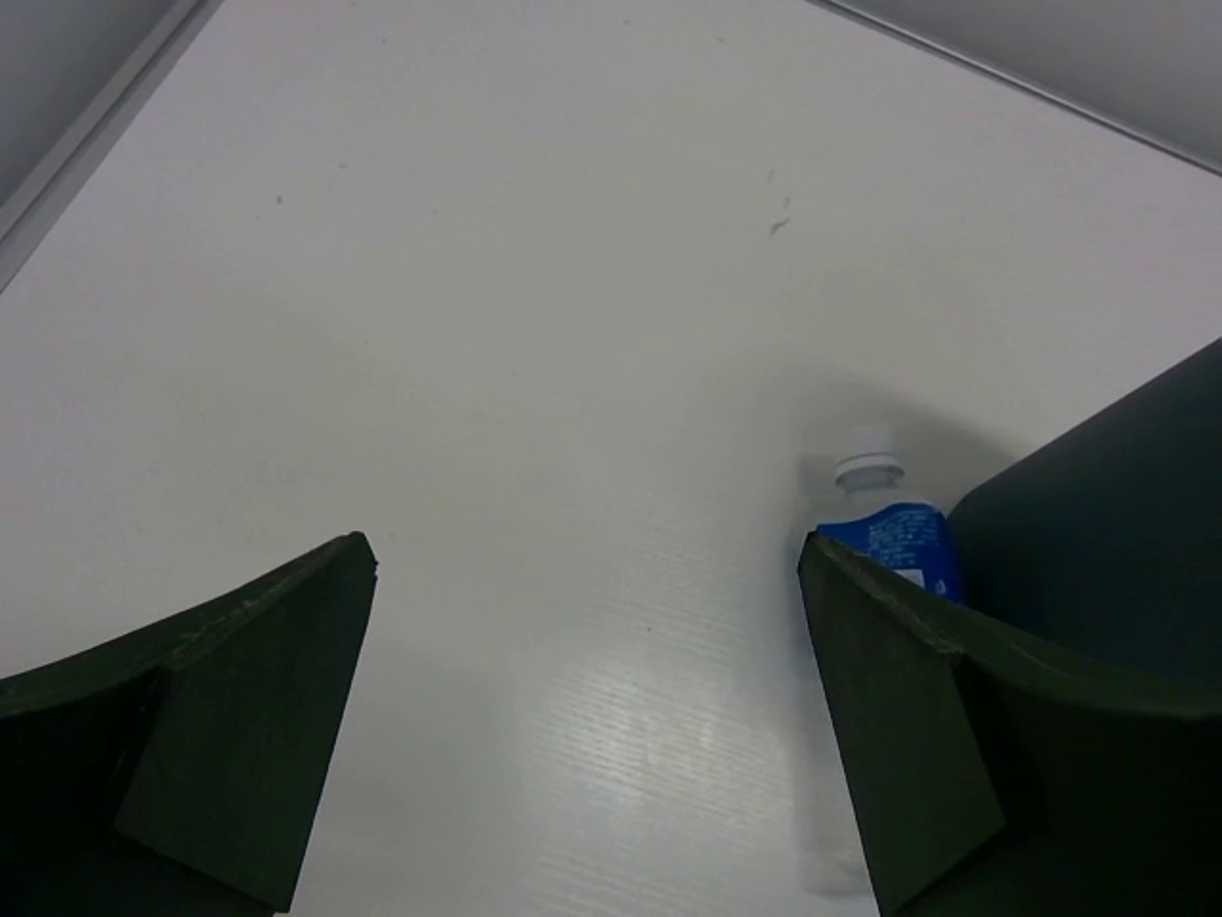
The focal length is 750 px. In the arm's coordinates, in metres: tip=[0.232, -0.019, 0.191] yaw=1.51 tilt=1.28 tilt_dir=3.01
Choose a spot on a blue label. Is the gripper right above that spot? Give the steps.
Blue label: pixel (905, 535)
Where the gripper would land: (496, 676)
Gap right in the picture ≈ 0.173 m
Gap up in the picture ≈ 0.058 m
Picture right, in the arm's axes = (cos(yaw), sin(yaw)) = (cos(1.51), sin(1.51)) = (0.061, 0.998)
Picture up, in the arm's axes = (-sin(yaw), cos(yaw)) = (-0.998, 0.061)
Move = gap right × picture right + gap up × picture up = 0.173 × (0.061, 0.998) + 0.058 × (-0.998, 0.061) = (-0.047, 0.176) m
Goal = tip + move = (0.232, -0.019) + (-0.047, 0.176) = (0.185, 0.157) m
Distance to move = √((-0.047)² + 0.176²) = 0.182 m
Lined up (within 0.02 m)? 0.182 ≥ 0.02, so no
